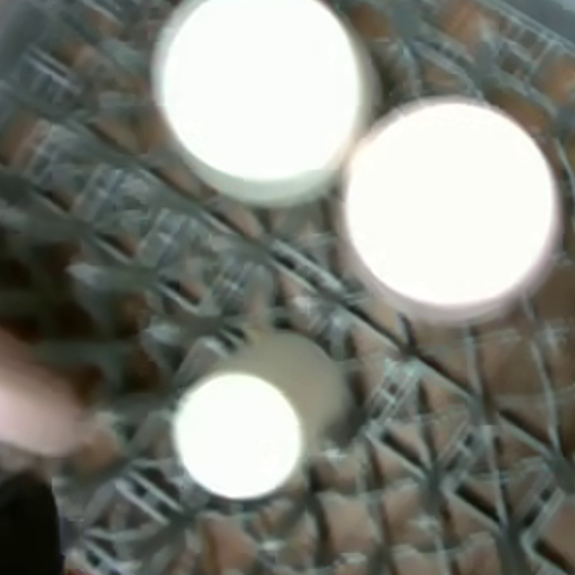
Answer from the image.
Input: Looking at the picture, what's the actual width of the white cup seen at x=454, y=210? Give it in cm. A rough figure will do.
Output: 10 cm
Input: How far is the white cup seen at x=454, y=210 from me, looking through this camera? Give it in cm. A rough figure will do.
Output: 30 cm
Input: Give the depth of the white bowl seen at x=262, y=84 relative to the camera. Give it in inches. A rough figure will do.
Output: 12 in
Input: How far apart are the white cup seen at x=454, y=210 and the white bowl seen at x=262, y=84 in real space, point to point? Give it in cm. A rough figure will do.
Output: 11 cm
